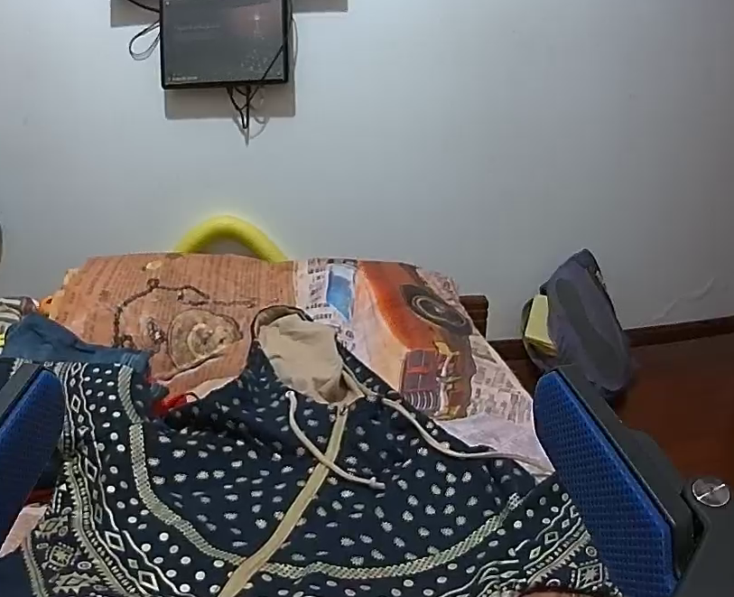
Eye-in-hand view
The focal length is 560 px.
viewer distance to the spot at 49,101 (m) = 1.58
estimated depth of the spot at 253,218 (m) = 1.77
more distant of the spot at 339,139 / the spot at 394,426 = spot at 339,139
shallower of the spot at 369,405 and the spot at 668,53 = spot at 369,405
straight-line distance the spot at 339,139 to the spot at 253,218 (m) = 0.38
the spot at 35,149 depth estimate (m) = 1.63
